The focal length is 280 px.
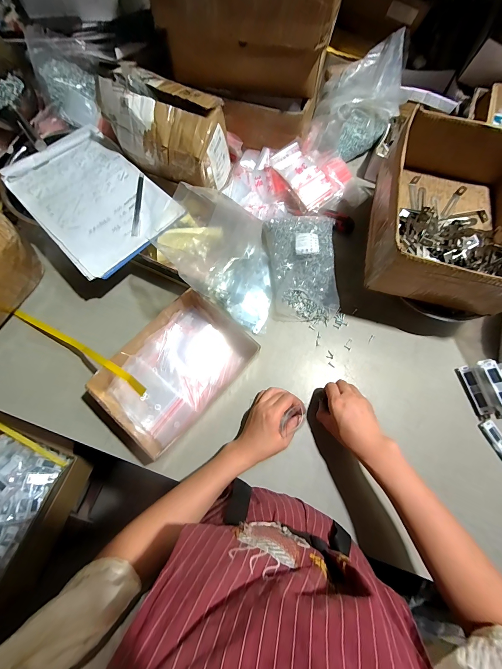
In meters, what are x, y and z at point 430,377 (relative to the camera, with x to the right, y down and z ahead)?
(0.355, 0.085, 0.564)

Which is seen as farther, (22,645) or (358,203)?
(358,203)

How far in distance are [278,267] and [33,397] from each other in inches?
20.63

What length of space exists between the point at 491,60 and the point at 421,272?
1.881 feet

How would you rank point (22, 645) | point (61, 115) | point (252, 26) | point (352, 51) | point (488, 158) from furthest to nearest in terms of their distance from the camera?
1. point (352, 51)
2. point (61, 115)
3. point (488, 158)
4. point (252, 26)
5. point (22, 645)

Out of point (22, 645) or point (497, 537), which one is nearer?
point (22, 645)

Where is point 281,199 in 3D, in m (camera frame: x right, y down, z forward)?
(0.070, -0.310, 0.653)

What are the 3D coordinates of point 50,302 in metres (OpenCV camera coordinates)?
(-0.409, -0.066, 0.581)

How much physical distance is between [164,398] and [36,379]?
9.73 inches

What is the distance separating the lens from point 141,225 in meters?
0.54

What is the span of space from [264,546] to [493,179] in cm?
76.8

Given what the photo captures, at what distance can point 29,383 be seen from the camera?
0.53 metres

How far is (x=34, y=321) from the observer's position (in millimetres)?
544

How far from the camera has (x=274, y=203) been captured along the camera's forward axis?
0.66 metres

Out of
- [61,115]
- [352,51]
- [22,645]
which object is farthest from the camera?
[352,51]

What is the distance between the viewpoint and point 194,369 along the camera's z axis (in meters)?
0.53

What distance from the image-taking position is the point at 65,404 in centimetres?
52.9

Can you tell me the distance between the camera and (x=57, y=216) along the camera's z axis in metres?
0.54

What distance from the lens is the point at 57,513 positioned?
25.27 inches

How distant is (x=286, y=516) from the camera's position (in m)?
0.39

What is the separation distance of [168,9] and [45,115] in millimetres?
333

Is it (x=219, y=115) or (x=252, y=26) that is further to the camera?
(x=219, y=115)

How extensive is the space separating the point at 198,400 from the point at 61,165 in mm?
538
